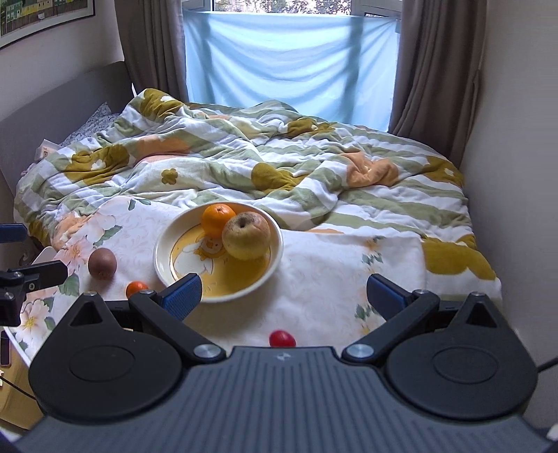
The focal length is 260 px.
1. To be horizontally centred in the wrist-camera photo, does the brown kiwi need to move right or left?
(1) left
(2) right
(2) right
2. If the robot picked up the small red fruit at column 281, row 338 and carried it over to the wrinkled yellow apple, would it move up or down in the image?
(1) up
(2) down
(1) up
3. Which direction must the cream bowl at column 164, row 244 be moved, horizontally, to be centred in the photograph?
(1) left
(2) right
(2) right
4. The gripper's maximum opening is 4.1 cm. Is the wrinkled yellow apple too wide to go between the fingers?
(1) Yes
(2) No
(1) Yes
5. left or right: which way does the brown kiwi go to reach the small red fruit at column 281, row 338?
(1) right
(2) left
(1) right
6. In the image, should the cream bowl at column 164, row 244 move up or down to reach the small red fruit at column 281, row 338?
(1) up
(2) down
(2) down
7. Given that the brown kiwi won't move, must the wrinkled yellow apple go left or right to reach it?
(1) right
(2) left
(2) left
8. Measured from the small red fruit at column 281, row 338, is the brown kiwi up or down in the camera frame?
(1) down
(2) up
(2) up
